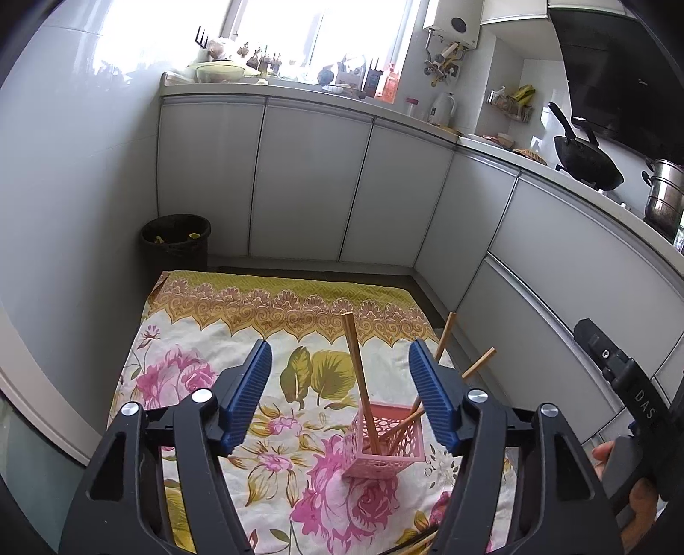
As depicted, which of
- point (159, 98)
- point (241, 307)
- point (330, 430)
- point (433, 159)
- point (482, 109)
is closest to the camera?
point (330, 430)

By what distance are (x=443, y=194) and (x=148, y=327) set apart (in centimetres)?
118.7

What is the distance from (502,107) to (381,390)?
1540 mm

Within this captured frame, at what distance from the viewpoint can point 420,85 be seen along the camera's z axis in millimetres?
1234

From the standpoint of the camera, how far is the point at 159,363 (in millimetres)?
331

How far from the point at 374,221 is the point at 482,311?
0.584 meters

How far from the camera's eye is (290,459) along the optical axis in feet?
0.941

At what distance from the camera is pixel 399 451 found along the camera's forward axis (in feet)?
0.932

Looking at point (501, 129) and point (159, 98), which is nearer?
point (159, 98)

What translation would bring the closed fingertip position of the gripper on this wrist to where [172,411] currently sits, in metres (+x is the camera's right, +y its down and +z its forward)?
(-0.056, 0.009, -0.065)

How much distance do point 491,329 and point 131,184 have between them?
129.6cm

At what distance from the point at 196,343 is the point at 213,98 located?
0.805 metres

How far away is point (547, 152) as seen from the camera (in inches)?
38.00

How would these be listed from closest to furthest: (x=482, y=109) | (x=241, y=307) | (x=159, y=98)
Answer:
(x=241, y=307)
(x=159, y=98)
(x=482, y=109)

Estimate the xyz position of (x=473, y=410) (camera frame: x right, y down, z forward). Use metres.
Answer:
(0.043, 0.043, 0.070)

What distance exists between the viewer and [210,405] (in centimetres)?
7.0

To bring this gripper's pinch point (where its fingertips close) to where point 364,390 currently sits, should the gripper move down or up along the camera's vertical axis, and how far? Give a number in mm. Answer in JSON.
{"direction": "down", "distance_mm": 86}

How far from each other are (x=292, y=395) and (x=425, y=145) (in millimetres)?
1034

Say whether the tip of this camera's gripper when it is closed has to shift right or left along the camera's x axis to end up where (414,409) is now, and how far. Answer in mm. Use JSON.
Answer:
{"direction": "right", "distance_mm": 87}

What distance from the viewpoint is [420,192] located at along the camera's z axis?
1.087 meters

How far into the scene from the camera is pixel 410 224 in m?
1.179

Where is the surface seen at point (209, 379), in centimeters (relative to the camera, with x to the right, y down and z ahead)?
(-20.3, 15.4, 34.9)

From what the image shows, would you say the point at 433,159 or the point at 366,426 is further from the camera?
the point at 433,159

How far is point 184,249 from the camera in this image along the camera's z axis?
0.675 meters

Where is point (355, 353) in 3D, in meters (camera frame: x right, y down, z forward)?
(0.015, 0.078, 0.270)

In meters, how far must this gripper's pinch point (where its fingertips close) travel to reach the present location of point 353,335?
0.143

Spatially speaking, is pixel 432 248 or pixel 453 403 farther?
pixel 432 248
